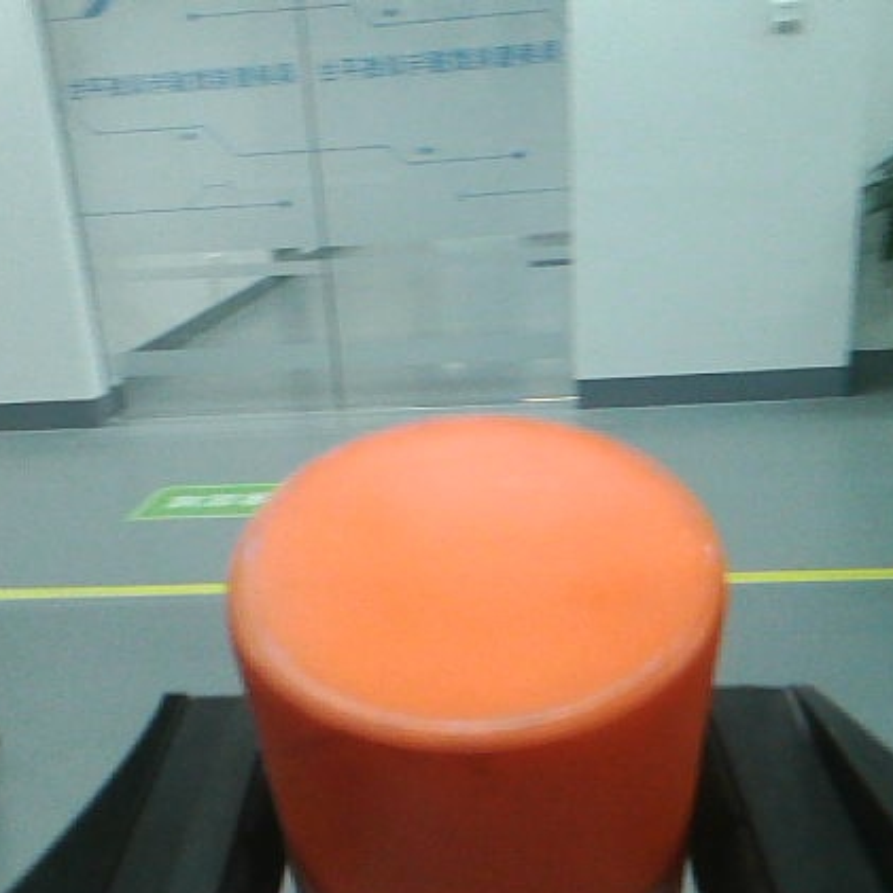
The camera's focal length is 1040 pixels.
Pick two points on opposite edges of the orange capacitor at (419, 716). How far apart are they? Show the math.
Real size ≈ 3.8 cm
Edges: (255, 716), (709, 716)
Apparent size = 709 − 255 = 454 px
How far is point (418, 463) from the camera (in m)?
0.10
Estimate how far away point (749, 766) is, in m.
0.09
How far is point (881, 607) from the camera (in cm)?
217.8
